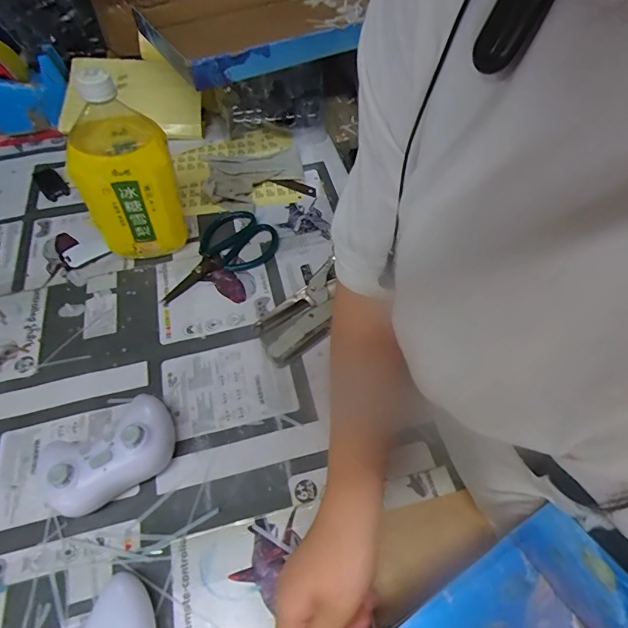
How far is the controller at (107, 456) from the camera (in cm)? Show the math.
Edge pixels: (41, 493), (173, 421)
Physical span ~ 13.0 cm
Span in pixels = sqrt((173 - 41)**2 + (493 - 421)**2) = 150 px
Focal length ~ 420 px
Depth = focal length * physical span / span in pixels = 420 * 13.0 / 150 = 36.4 cm
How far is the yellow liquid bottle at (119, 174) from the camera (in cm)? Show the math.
Edge pixels: (97, 69), (140, 258)
Physical span ~ 21.1 cm
Span in pixels = sqrt((140 - 97)**2 + (258 - 69)**2) = 194 px
Depth = focal length * physical span / span in pixels = 420 * 21.1 / 194 = 45.7 cm
